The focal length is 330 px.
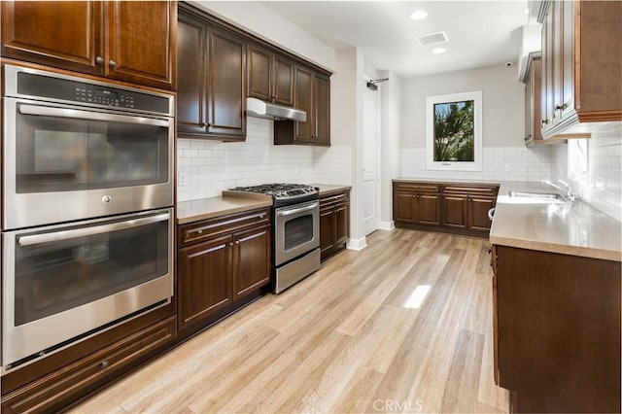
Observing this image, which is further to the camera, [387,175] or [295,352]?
[387,175]

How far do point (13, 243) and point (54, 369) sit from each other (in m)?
0.67

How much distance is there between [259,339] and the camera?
2443 mm

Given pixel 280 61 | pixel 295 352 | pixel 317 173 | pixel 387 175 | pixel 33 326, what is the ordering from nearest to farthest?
pixel 33 326 → pixel 295 352 → pixel 280 61 → pixel 317 173 → pixel 387 175

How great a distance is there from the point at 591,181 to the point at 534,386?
1846 millimetres

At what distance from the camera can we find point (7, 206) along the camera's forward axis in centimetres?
143

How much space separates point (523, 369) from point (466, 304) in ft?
4.86

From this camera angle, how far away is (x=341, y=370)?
2082 millimetres

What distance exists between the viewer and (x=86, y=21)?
1.69 m

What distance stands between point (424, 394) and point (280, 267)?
68.6 inches

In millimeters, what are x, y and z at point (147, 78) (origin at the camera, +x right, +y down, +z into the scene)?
(-972, -765, 1989)

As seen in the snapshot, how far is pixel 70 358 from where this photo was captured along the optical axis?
1.70 meters

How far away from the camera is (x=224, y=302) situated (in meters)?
2.65

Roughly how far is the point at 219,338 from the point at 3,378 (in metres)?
1.21

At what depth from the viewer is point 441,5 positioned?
341cm

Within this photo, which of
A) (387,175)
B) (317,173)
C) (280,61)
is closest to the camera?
(280,61)

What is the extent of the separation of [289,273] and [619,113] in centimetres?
272

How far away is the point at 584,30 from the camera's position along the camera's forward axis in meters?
1.37

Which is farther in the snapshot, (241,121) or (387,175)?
(387,175)

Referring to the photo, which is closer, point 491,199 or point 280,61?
point 280,61

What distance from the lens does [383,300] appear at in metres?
3.11

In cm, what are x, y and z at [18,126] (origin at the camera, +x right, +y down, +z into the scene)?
(-127, -35, 146)

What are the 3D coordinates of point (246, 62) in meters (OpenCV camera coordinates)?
(-0.63, -1.41, 3.27)
